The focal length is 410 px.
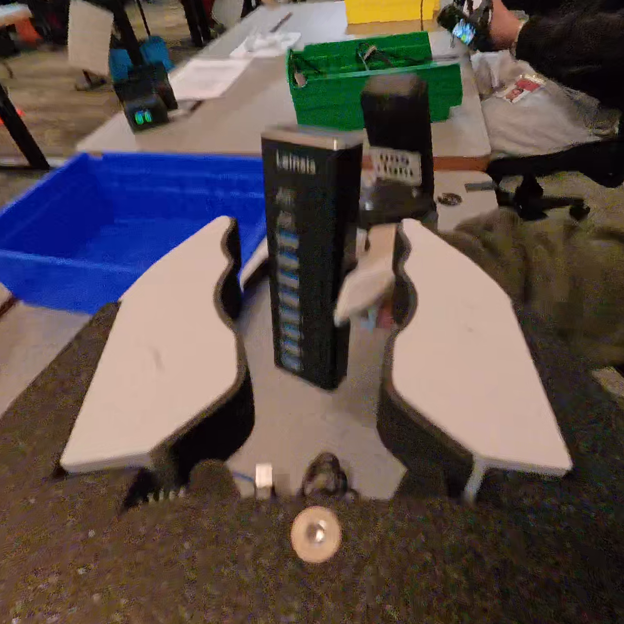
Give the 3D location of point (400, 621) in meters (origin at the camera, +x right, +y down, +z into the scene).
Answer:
(0.009, 0.031, 0.047)

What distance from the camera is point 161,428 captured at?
0.069 metres

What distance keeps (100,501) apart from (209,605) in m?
0.022

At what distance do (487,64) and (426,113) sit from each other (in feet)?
3.099

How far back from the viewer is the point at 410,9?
1.115 m

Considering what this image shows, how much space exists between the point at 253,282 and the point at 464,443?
0.435 meters

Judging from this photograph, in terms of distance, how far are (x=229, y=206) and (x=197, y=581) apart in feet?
1.752

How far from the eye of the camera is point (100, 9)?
2636 millimetres

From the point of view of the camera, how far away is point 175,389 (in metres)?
0.074

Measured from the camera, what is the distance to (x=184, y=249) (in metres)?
0.107

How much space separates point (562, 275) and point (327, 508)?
0.342m

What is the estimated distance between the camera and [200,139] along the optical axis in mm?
737

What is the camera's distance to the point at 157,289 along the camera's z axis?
95 mm

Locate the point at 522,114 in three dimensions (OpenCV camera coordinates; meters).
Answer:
(0.507, -0.481, 0.907)

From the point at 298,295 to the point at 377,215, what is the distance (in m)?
0.089

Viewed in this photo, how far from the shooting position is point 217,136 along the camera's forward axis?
735mm

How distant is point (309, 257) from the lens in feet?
0.730

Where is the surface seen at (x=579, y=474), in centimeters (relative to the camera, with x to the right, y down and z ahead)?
(3.9, 2.3, 6.3)
